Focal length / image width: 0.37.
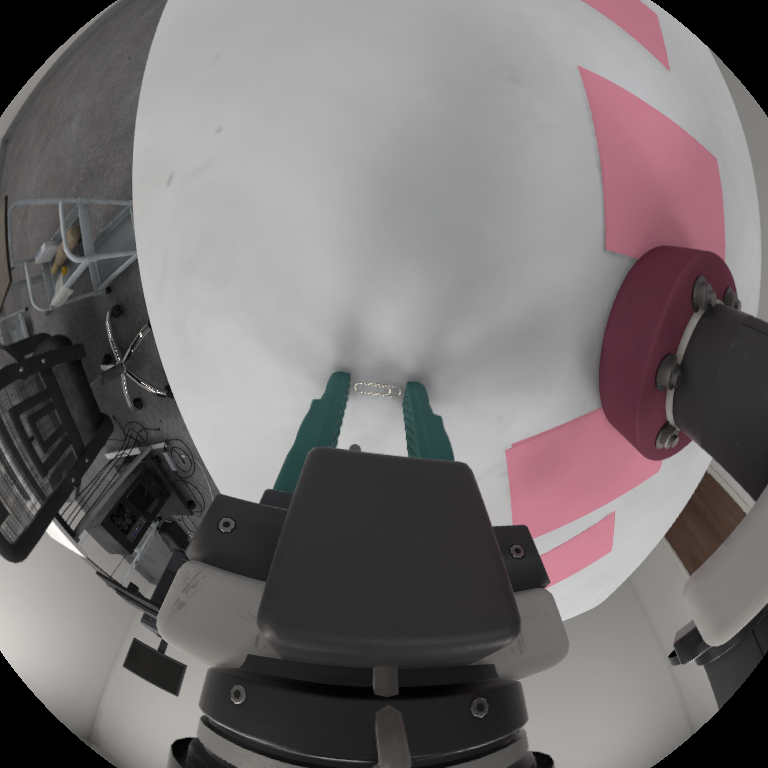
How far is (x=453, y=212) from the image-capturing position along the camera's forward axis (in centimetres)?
12.6

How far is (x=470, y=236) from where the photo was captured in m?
0.13

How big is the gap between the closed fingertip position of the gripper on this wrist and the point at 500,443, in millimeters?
98

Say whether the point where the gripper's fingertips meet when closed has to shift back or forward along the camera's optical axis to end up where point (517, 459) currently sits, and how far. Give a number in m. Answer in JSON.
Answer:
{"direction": "forward", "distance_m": 0.024}

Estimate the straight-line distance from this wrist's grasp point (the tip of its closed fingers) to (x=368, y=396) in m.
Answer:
0.007

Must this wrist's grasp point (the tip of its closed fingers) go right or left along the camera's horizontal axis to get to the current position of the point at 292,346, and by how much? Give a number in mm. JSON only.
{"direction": "left", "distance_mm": 49}

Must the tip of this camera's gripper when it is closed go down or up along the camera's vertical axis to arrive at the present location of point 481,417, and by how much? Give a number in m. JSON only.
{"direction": "down", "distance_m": 0.019}

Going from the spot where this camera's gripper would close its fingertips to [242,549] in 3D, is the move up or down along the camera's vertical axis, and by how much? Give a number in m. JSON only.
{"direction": "down", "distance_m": 0.031}

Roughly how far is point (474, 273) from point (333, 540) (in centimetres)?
14.6

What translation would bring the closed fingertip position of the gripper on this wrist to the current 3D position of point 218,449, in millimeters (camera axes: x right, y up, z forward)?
(-125, -48, 22)

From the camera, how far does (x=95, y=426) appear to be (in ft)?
1.88

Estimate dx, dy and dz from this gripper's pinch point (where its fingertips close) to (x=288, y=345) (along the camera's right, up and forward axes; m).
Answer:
(-0.052, 0.026, -0.012)

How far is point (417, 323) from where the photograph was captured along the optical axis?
0.499ft

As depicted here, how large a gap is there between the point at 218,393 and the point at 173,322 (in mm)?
59

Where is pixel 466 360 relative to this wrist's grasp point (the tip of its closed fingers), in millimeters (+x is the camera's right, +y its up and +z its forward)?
(53, 17, -7)

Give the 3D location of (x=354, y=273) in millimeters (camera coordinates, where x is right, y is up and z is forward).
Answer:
(-16, 58, 141)

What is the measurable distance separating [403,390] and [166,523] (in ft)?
7.21

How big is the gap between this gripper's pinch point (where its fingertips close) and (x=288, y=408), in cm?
5.9

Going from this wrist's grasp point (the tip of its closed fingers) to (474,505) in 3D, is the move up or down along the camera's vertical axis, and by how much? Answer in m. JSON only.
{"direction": "down", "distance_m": 0.016}

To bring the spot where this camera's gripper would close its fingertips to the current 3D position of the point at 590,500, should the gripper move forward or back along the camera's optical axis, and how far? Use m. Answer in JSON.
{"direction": "forward", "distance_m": 0.054}
